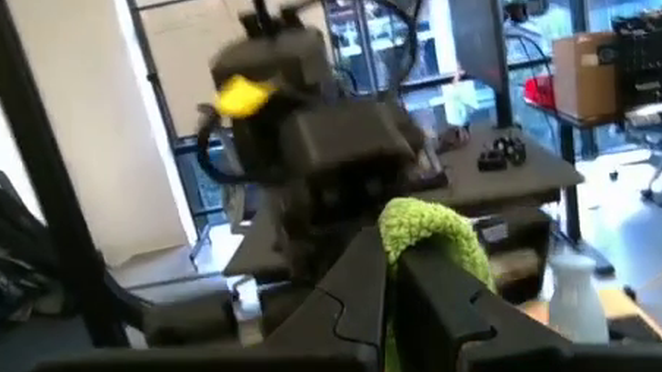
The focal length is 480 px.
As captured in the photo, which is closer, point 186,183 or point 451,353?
point 451,353

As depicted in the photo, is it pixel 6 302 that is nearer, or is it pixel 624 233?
pixel 6 302

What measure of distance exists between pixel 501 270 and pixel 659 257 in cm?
273.3

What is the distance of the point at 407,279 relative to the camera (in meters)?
0.084

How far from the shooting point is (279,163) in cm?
24.6

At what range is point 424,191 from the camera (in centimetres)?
104.5

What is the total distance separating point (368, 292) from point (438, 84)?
342.0 centimetres

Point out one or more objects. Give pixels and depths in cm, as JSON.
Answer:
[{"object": "green tuft", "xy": [434, 229], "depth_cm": 9.6}]

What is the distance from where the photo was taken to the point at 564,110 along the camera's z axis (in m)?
2.273

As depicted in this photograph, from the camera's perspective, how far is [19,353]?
172.6 centimetres

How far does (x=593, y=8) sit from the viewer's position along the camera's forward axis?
132.42 inches

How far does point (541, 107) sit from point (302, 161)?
8.812ft

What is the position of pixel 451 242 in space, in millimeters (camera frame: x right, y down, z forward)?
(25, 11, 97)

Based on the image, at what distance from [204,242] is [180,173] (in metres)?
0.575

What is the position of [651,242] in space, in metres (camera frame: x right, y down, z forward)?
(1.758, 0.310, 2.545)

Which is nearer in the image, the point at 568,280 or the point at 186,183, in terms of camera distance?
the point at 568,280

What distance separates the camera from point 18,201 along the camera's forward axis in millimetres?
1880

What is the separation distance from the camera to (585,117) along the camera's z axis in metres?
2.144
